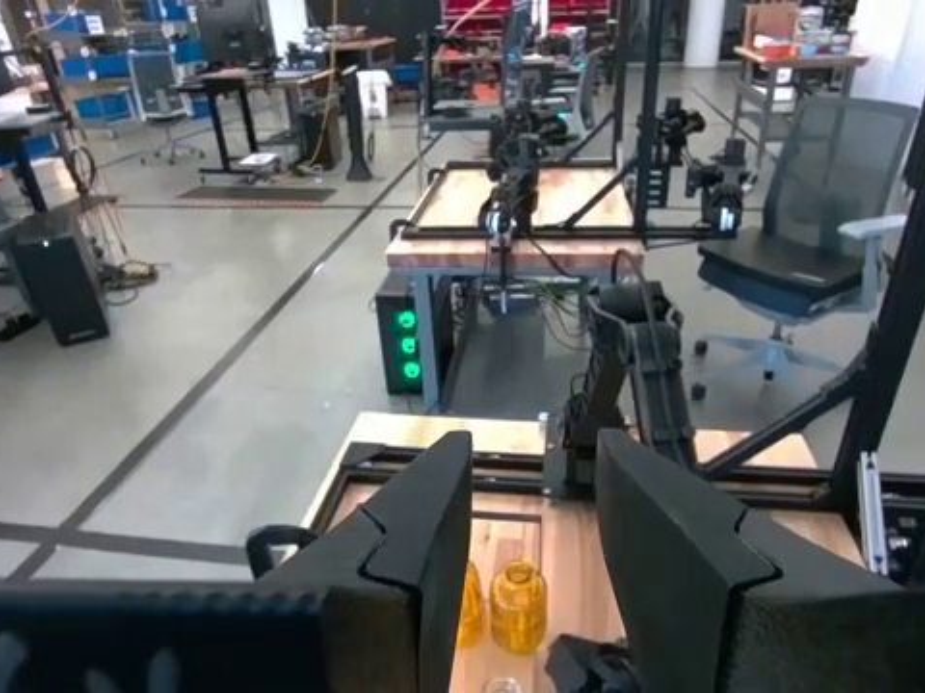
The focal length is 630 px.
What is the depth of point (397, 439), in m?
1.062
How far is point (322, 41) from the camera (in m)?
5.672
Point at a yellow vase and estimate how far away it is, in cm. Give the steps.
Location: (521, 588)
Opposite edges: (518, 561), (518, 653)
Size in pixels = 653 − 561 = 92 px
Real size ≈ 10.1 cm
Distance from the camera = focal length × real size ÷ size in pixels = 630 × 10.1 ÷ 92 = 69.2 cm
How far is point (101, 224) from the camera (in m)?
4.685
